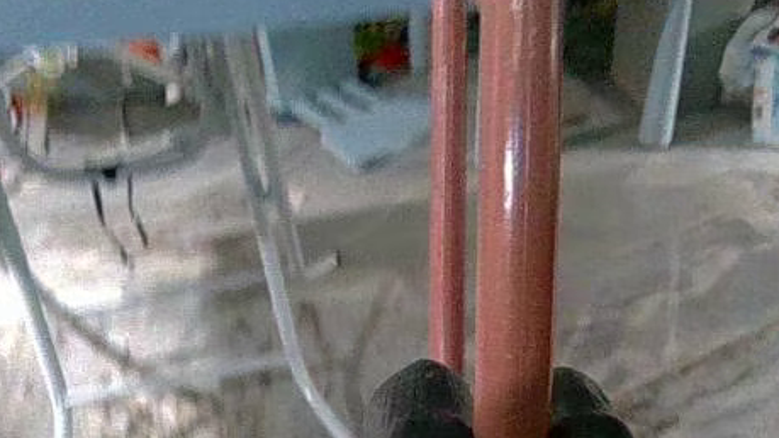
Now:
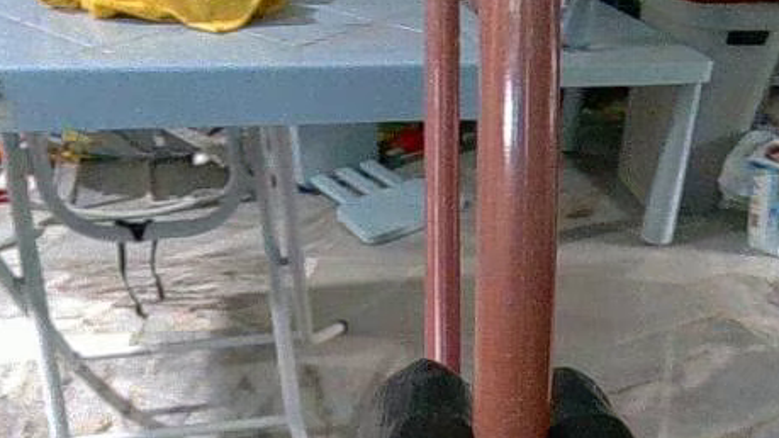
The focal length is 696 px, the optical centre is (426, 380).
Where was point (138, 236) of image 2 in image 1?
[111, 180]
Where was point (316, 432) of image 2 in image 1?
[317, 368]
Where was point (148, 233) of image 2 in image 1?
[121, 176]
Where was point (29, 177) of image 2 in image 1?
out of view
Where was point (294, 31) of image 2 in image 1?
out of view
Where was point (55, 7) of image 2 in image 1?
out of view
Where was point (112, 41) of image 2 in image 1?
out of view
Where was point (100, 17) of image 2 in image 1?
out of view
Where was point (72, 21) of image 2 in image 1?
out of view
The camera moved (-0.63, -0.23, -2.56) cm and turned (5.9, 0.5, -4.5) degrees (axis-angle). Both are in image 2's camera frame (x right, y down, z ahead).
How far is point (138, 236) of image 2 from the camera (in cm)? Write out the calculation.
Same point in image 1: (111, 180)
Lens distortion: small
Corrected for the turn = (111, 180) rotated by (-5.9, -0.5, 4.5) degrees = (125, 231)
Parallax in x = 125 - 138 = -13 px
Pixels from centre = 125 - 426 = -301 px
Depth = (focal length * move right - pixels from centre * move ahead) / parallax = (696 * (-0.63) - (-301) * (-2.56)) / (-13) = (-438.48 - 770.56) / (-13) = -1209.04 / (-13) = 93.0 cm
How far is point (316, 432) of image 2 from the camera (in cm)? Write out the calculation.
Same point in image 1: (317, 368)
Lens distortion: small
Corrected for the turn = (317, 368) rotated by (-5.9, -0.5, 4.5) degrees = (309, 431)
Parallax in x = 309 - 316 = -7 px, too small to triangulate
Depth ~ 120.9 cm
